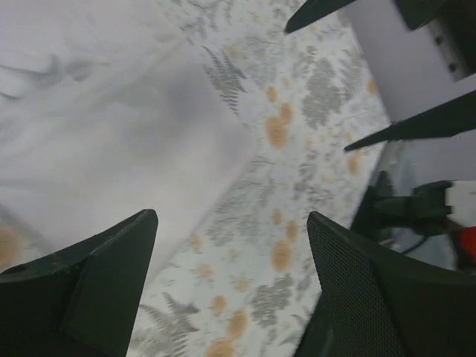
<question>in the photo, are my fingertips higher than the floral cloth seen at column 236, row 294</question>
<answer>Yes.</answer>
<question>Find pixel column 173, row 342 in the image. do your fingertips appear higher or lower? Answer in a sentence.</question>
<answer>The fingertips are higher in the image.</answer>
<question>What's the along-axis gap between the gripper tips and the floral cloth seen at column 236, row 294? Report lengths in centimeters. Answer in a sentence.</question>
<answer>Looking down the gripper's axis, the fingertips are behind the floral cloth seen at column 236, row 294 by 3.4 cm.</answer>
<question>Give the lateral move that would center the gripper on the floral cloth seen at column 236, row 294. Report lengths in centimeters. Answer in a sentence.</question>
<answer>The lateral move that lines the hand up with the floral cloth seen at column 236, row 294 is 0.7 cm to the right.</answer>
